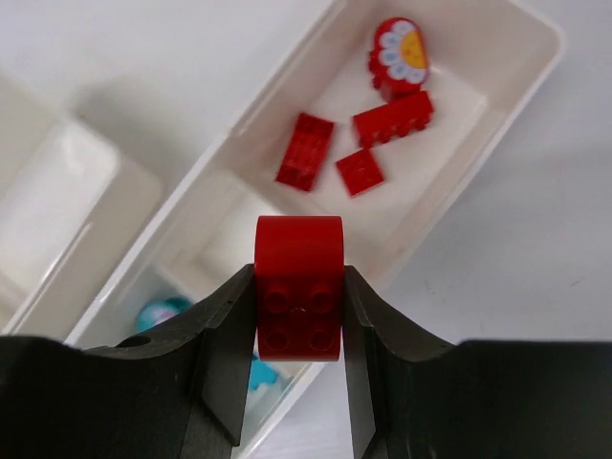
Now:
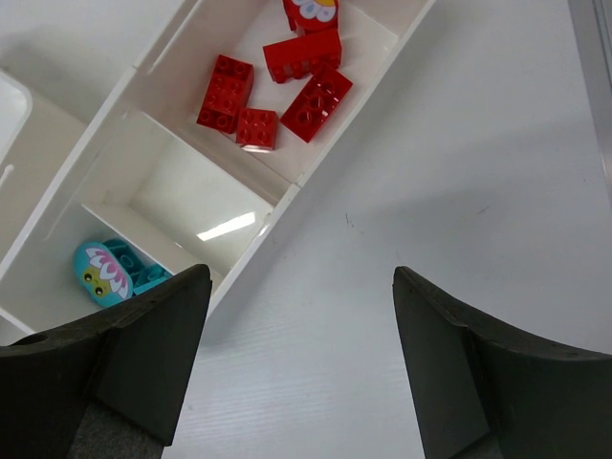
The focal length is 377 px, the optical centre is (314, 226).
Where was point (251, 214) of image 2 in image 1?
hidden
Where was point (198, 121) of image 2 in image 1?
[277, 179]
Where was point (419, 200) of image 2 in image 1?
[506, 269]
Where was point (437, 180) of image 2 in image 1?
[526, 248]
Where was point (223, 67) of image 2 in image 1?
[305, 125]
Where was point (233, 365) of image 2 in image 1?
[297, 441]
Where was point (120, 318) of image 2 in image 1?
on the gripper
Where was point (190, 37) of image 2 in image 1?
[281, 97]
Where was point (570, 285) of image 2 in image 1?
out of view
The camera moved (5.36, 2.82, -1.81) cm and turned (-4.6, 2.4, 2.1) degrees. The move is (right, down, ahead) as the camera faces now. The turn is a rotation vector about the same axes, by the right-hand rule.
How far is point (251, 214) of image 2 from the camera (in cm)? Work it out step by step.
In image 1: hidden, so can't triangulate
Estimated depth ≈ 34.2 cm
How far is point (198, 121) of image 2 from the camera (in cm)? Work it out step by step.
In image 1: (277, 179)
Lens distortion: small
With the camera's turn undone = (277, 179) rotated by (4.6, -2.4, -2.1) degrees = (258, 149)
Parallax in x = 258 - 198 = 60 px
Pixels from centre = 258 - 314 = -56 px
Depth = (focal length * move right - pixels from centre * move ahead) / parallax = (377 * 5.36 - (-56) * (-1.81)) / 60 = (2020.72 - 101.36) / 60 = 1919.36 / 60 = 32.0 cm
